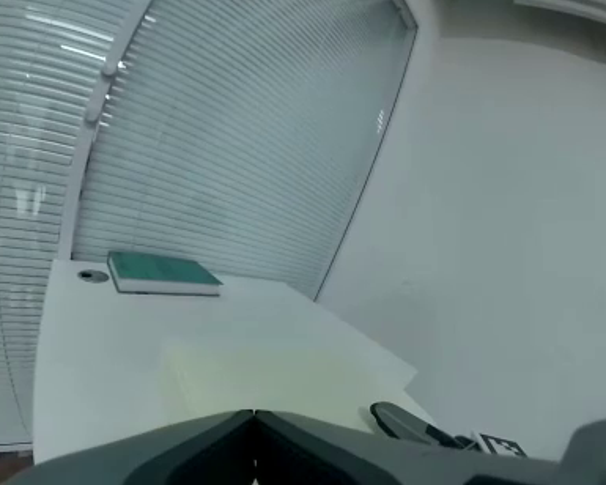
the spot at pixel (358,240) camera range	47.4 inches
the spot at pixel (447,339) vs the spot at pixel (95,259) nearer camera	the spot at pixel (95,259)
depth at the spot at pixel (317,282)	47.9 inches
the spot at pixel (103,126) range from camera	16.5 inches
